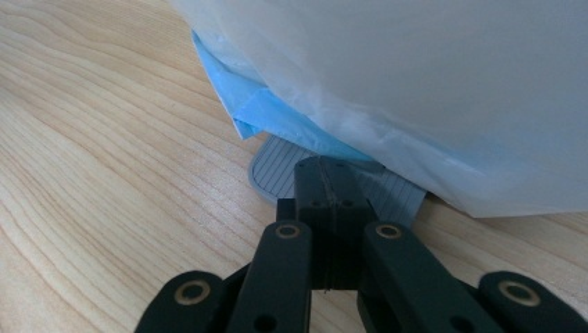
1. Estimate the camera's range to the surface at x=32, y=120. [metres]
0.180 metres
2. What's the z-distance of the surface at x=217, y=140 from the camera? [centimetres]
15.4 centimetres
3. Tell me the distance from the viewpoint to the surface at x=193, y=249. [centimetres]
12.1 centimetres
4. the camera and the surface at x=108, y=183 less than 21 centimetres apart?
Yes
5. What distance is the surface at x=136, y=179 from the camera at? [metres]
0.145 metres
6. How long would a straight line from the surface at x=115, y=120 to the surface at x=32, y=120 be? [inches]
2.2 inches
